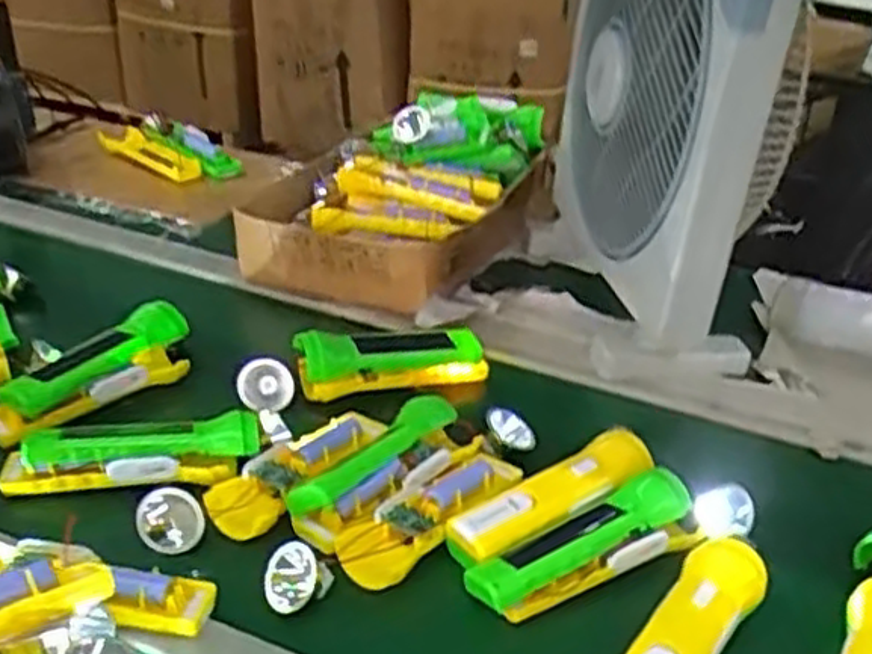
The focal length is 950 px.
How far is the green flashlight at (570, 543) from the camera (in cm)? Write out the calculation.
Edge pixels: (478, 601), (691, 495)
True span ≈ 16.3 cm
Apparent span = sqrt((691 - 478)^2 + (601 - 495)^2) = 238 px
Distance = focal length * true span / apparent span = 950 * 16.3 / 238 = 65.1 cm
